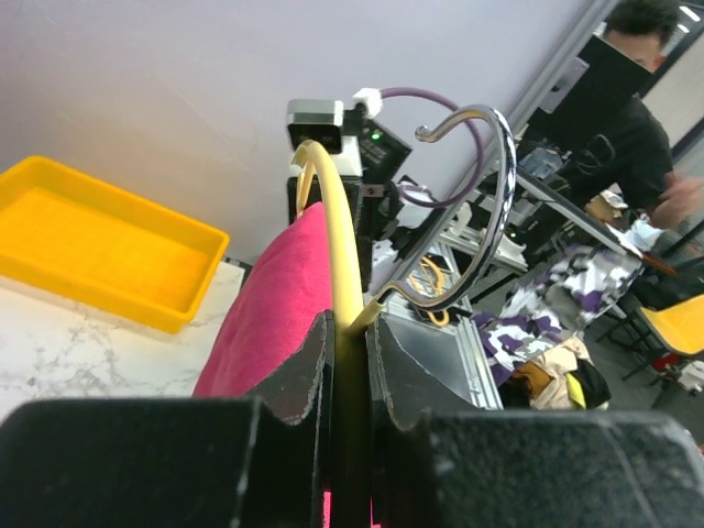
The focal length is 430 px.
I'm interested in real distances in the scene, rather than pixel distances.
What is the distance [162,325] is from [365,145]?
48.2cm

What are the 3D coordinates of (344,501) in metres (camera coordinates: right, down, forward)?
(-0.003, 0.050, 0.090)

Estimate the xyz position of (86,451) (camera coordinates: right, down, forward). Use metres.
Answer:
(-0.021, 0.014, 0.033)

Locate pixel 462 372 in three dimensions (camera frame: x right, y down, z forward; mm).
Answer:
(243, 250, 1006)

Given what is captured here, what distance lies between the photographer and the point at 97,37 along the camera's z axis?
2.276 feet

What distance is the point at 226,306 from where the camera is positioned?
0.81 m

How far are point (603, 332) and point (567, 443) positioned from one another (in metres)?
3.99

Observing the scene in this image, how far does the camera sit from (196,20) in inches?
26.97

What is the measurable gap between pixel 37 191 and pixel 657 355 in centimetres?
399.6

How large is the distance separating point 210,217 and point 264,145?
7.98 inches

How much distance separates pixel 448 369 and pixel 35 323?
784 mm

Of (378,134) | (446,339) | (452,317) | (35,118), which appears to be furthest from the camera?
(452,317)

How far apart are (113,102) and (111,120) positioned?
0.03m

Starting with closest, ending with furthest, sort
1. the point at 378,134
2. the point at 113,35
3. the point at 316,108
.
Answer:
the point at 316,108 → the point at 378,134 → the point at 113,35

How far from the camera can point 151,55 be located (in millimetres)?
712

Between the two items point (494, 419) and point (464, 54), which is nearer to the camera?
point (494, 419)

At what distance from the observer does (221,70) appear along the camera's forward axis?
2.403ft

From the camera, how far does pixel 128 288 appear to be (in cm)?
73.2

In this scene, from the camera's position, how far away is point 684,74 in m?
3.46

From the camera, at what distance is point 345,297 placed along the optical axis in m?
0.14

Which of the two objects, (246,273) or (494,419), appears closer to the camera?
(494,419)

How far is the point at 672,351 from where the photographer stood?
2890mm

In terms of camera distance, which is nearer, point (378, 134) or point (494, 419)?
point (494, 419)
